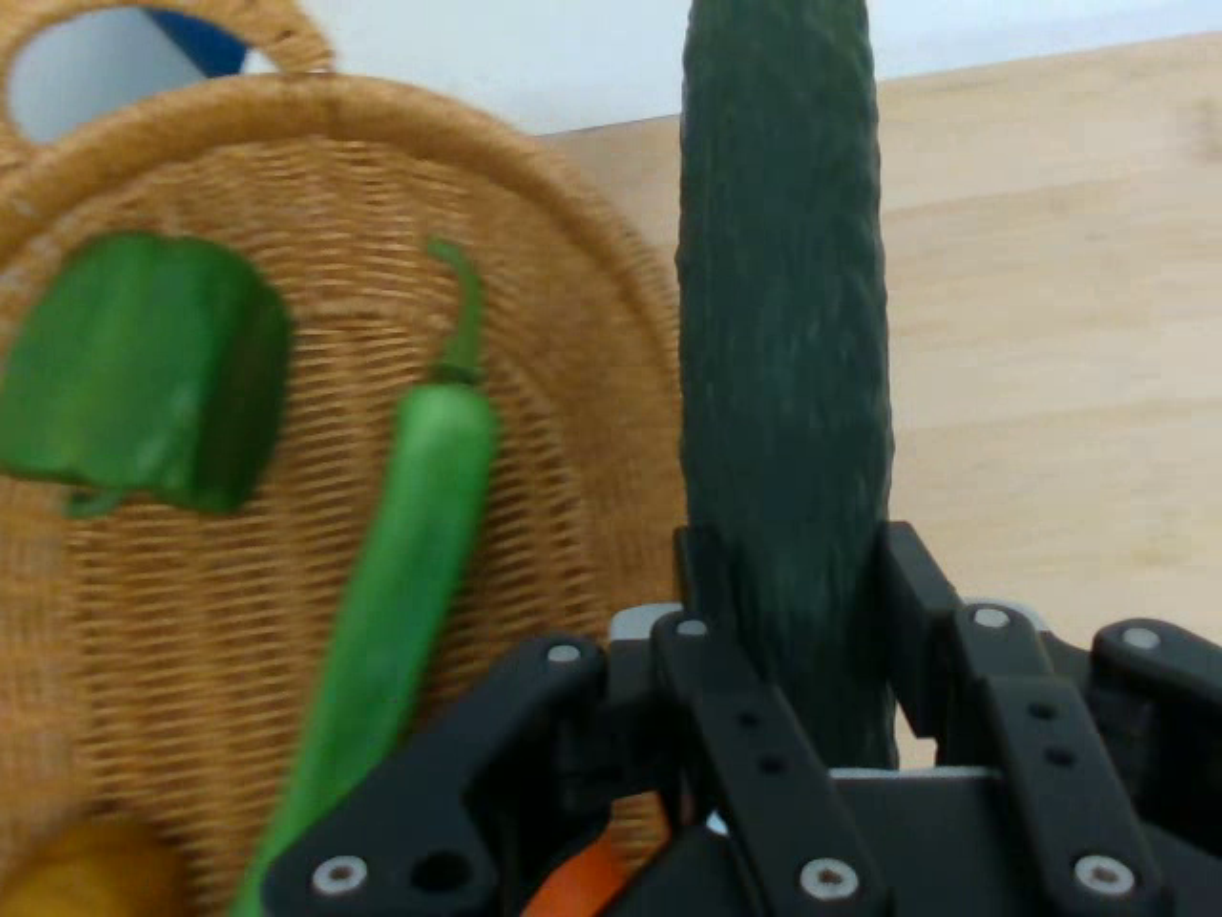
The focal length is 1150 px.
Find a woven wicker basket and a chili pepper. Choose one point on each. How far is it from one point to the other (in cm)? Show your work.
Woven wicker basket: at (163, 631), depth ≈ 36.0 cm
Chili pepper: at (417, 545), depth ≈ 32.3 cm
Offset across the image ≈ 8.9 cm
Depth offset = 36.0 - 32.3 = 3.7 cm
Total distance = √(offset across the image² + depth offset²) = √(8.9² + 3.7²) = 9.6 cm
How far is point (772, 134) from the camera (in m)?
0.189
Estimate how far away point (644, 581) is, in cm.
33.3
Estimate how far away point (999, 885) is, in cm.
10.1
